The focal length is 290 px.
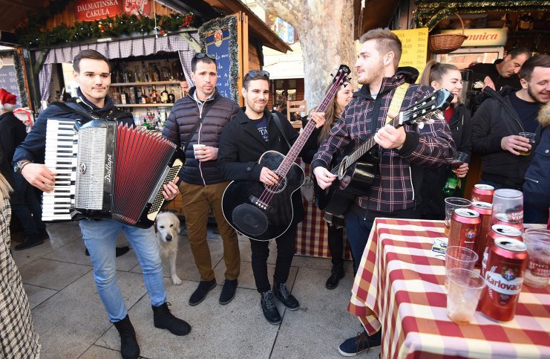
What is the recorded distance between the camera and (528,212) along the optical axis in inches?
83.4

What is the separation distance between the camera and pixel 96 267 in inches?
81.2

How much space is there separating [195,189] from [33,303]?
6.57 feet

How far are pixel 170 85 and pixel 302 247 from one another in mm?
5742

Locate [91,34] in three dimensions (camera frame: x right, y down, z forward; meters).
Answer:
(-4.08, -3.22, 6.37)

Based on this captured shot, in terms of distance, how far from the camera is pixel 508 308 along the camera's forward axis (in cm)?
91

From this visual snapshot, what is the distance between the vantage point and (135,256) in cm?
366

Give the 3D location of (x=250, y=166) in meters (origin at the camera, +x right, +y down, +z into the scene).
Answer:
(-0.20, -0.11, 2.33)

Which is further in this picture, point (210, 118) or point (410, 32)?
point (410, 32)

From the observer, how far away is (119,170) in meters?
1.90

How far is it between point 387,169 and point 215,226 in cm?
324

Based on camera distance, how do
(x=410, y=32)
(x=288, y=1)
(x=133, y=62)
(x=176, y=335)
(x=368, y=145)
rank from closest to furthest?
(x=368, y=145) < (x=176, y=335) < (x=288, y=1) < (x=410, y=32) < (x=133, y=62)

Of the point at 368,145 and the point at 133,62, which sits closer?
the point at 368,145

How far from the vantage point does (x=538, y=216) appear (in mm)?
2055

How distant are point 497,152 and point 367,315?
2310mm

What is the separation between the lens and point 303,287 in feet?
9.76

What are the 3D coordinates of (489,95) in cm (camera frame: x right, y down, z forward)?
(220, -86, 295)

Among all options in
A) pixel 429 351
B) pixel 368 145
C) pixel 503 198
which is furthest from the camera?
pixel 368 145

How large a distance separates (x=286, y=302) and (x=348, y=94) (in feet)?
6.74

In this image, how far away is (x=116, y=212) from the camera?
6.28 feet

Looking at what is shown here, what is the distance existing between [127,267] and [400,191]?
3.20m

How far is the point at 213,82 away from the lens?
2.69 meters

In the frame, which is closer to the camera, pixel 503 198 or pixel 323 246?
pixel 503 198
